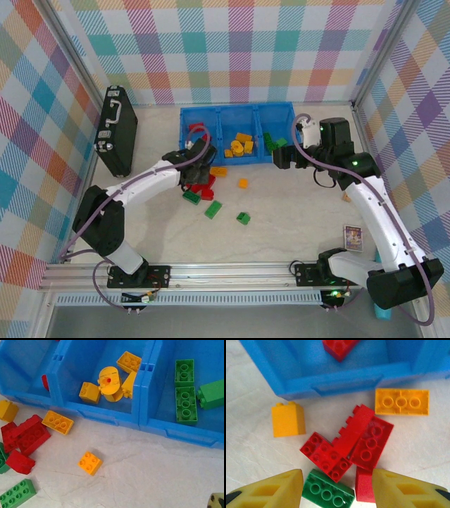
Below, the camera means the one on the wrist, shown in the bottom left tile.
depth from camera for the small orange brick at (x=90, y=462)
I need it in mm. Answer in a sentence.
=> The small orange brick at (x=90, y=462) has a depth from the camera of 366 mm.
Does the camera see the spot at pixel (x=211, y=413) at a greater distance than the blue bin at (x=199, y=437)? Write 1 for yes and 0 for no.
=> 1
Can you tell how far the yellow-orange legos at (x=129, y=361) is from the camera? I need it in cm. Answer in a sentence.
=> The camera sees the yellow-orange legos at (x=129, y=361) at a depth of 42.1 cm.
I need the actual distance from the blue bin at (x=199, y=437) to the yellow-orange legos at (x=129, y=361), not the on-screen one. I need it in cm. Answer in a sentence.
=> The blue bin at (x=199, y=437) and the yellow-orange legos at (x=129, y=361) sit about 20.3 cm from each other.
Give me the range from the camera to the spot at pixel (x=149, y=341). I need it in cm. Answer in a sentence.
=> The spot at pixel (x=149, y=341) has a depth from the camera of 31.9 cm.
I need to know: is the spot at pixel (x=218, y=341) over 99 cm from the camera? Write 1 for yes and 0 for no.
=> 0
